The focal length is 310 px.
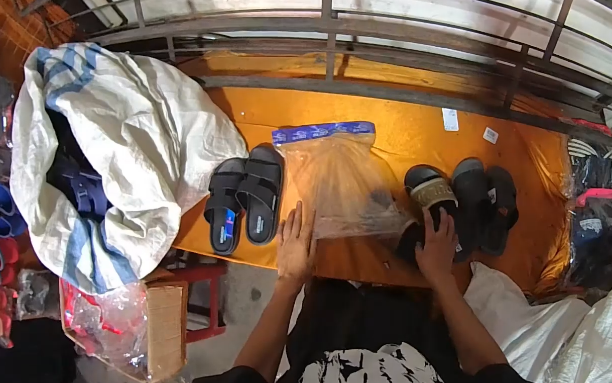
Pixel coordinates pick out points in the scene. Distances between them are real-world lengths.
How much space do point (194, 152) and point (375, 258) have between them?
553 millimetres

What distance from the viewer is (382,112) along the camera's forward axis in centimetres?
86.6

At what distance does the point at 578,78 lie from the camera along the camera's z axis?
0.475 meters

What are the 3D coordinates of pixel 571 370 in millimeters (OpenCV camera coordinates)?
(459, 340, 330)

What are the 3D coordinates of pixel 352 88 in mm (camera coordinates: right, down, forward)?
(116, -272, 775)

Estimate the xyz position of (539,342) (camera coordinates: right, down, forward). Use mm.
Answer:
(483, 339, 464)

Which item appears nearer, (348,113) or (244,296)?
(348,113)

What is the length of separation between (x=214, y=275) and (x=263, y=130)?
870mm

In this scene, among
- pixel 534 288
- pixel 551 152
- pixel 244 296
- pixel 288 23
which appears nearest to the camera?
pixel 288 23

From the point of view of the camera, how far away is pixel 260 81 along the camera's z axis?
835 millimetres

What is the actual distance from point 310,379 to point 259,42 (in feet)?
3.267

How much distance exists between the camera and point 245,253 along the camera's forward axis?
82.3 centimetres

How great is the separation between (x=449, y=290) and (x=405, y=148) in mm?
448

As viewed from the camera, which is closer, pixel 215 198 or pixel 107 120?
pixel 107 120

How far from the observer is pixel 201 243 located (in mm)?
846

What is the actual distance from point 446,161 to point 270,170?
1.590ft

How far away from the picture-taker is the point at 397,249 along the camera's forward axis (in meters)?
0.743

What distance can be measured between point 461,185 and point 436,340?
18.02 inches

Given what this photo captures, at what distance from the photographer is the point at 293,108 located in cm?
90.5

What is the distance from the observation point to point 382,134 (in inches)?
33.44

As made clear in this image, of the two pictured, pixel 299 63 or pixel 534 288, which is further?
pixel 299 63

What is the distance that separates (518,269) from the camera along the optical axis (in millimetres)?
708

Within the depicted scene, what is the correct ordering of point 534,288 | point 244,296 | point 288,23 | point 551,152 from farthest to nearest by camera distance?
point 244,296
point 551,152
point 534,288
point 288,23
